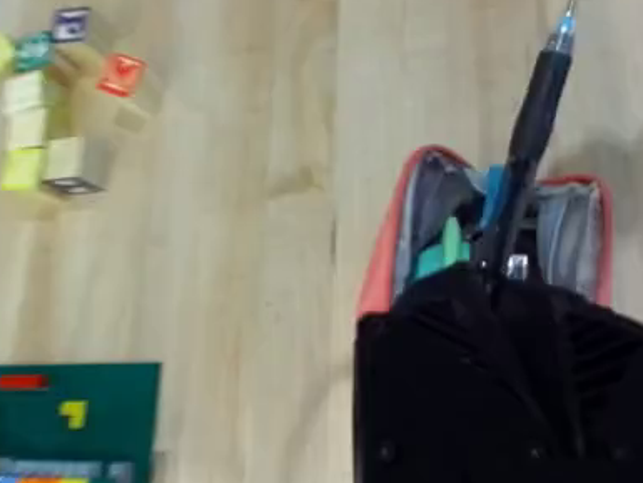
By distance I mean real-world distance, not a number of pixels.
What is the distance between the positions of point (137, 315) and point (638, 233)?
0.309m

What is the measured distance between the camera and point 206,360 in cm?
38.2

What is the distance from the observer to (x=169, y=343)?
393mm

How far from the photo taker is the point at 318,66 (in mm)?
417

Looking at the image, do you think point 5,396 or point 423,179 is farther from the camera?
point 5,396

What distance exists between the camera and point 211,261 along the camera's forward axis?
400mm

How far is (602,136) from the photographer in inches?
13.63

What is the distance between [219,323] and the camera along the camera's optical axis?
38.6cm

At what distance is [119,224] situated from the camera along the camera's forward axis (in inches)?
16.92

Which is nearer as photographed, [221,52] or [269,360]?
[269,360]

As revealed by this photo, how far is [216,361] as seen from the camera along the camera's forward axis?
1.245 ft

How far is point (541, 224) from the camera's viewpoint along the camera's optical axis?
30.1 centimetres

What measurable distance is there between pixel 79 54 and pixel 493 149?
0.314 m

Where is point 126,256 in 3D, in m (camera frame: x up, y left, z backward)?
(-0.010, 0.133, -0.421)

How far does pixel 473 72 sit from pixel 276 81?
0.134 meters

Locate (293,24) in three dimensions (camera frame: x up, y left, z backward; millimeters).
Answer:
(154, 20, -433)

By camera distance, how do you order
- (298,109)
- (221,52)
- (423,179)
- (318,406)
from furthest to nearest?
(221,52) → (298,109) → (318,406) → (423,179)

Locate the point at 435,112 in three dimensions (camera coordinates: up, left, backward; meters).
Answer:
(0.081, -0.072, -0.381)

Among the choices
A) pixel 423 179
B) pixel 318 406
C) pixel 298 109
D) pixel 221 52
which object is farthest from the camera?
pixel 221 52

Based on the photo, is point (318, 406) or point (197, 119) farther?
point (197, 119)

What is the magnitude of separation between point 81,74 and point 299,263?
9.64 inches

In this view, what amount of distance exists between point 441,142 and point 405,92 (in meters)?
0.044

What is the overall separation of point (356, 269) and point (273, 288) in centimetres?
5.5
